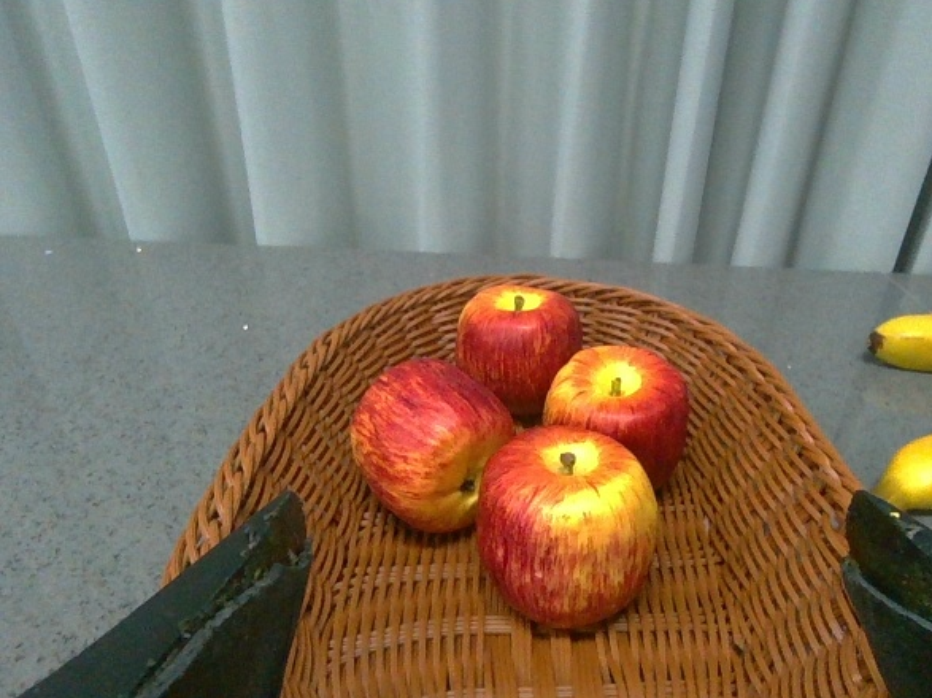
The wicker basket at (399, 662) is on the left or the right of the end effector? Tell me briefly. Pretty sure it's left.
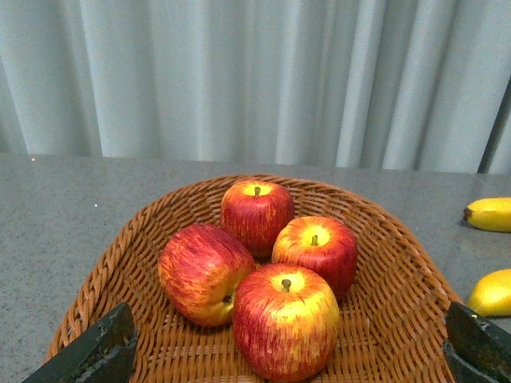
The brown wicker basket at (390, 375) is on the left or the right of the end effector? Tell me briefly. Pretty sure it's right.
